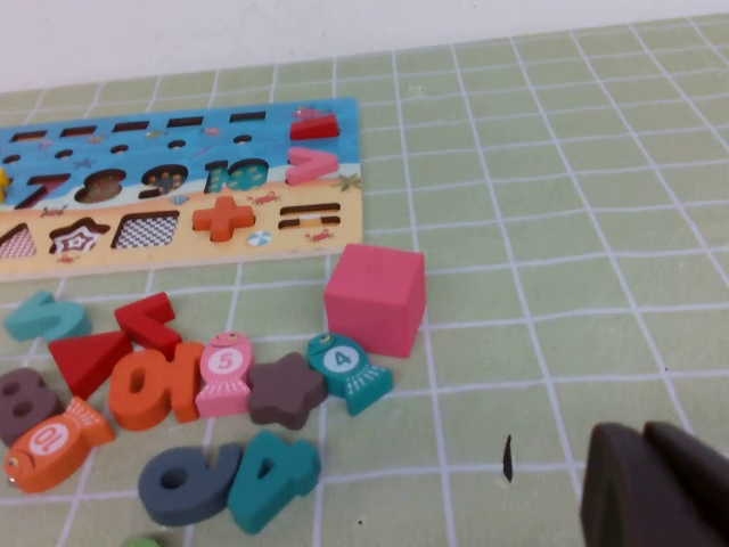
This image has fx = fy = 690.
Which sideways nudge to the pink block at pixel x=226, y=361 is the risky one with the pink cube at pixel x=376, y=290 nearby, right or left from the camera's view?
Right.
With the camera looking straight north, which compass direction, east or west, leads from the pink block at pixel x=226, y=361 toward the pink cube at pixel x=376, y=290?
East.
